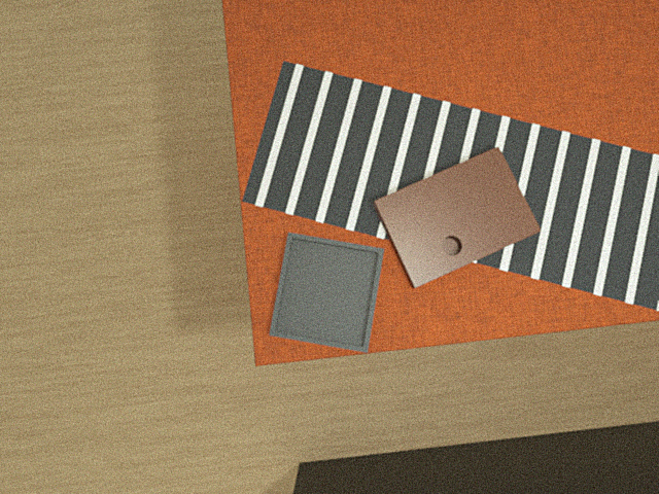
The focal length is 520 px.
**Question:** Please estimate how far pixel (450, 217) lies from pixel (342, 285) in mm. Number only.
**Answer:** 188

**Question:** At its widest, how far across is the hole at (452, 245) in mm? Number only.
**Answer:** 30

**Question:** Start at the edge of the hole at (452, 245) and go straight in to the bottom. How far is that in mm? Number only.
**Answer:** 25

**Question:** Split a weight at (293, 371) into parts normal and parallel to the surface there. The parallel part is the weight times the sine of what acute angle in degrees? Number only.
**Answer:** 0

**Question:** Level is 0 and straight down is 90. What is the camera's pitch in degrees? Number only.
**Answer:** 83

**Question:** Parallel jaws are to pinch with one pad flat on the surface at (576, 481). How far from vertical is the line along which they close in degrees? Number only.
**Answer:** 90

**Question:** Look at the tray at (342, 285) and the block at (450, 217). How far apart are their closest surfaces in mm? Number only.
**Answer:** 14

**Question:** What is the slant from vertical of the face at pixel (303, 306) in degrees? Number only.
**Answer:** 90

